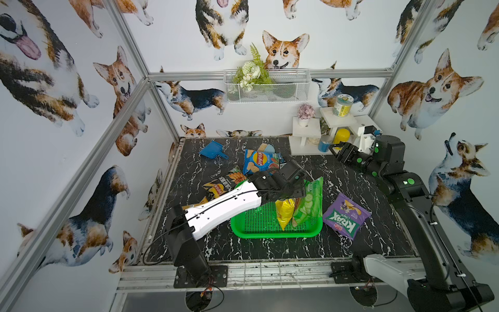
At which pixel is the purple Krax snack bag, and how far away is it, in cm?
(346, 216), 87.2 cm
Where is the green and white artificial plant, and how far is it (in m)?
(253, 72), 0.792 m
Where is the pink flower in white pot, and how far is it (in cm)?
(305, 111), 99.8 cm
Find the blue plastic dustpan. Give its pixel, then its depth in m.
(214, 149), 1.197 m
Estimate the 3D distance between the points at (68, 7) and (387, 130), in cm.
137.2
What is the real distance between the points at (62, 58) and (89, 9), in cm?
22.8
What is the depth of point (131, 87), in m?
0.843
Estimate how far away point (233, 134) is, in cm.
126.8
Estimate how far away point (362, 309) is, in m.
0.692
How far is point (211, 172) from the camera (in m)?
1.084
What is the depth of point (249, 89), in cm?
84.1
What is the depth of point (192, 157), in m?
1.146
